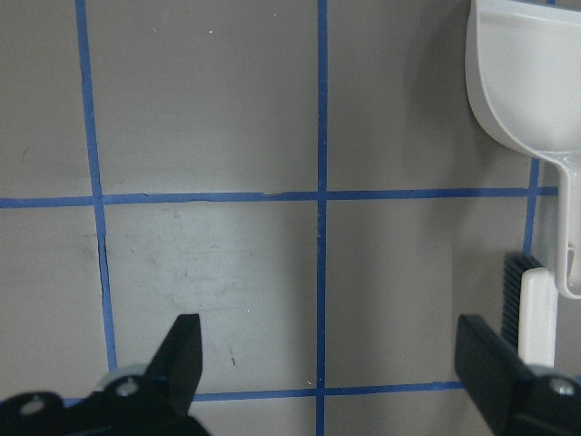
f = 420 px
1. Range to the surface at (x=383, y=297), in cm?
Approximately 47.8 cm
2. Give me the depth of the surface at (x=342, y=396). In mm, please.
Approximately 488 mm
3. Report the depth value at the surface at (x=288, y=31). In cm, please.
Approximately 43.7 cm
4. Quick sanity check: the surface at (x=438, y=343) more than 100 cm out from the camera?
No
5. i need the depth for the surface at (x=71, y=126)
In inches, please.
Approximately 17.1 in
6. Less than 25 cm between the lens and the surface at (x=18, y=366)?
No
